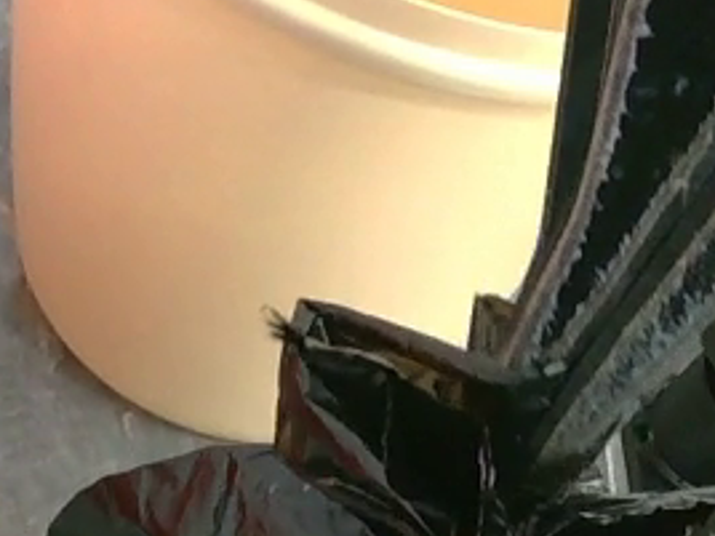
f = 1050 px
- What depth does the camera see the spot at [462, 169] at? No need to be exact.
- 30 centimeters
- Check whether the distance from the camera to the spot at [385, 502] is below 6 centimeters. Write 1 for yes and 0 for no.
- 0
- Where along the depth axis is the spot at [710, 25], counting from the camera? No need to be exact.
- 9 centimeters
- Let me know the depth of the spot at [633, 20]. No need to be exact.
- 9 centimeters
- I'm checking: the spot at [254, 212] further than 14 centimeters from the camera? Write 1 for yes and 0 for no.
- 1
